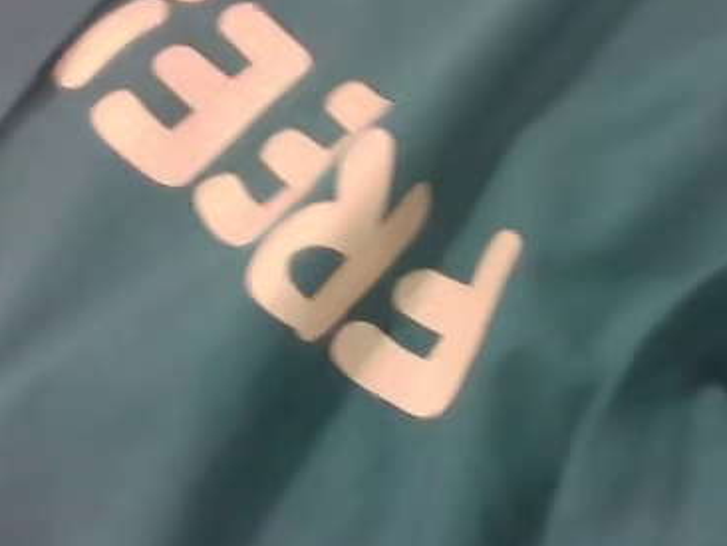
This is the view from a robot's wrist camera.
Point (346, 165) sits 283 mm from the camera.
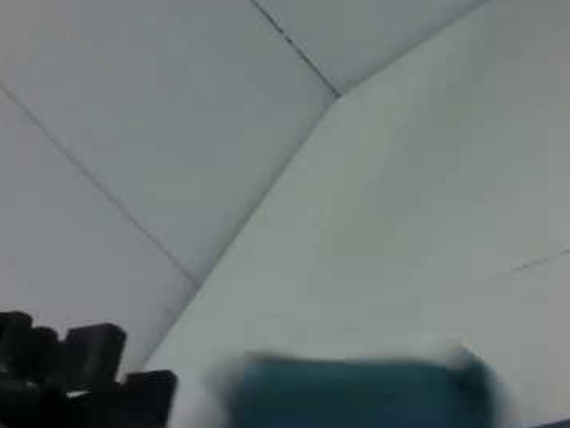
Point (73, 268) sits 1089 mm from the camera.
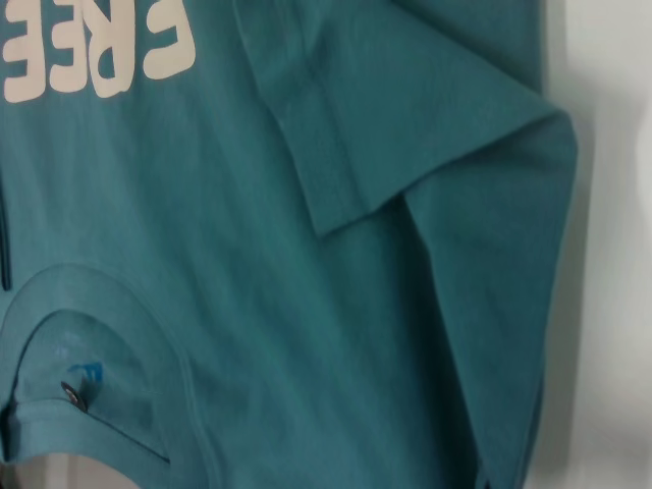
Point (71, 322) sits 334 mm from the camera.
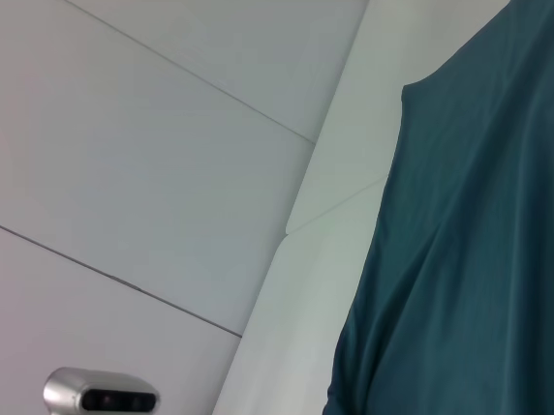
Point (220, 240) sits 1005 mm from the camera.
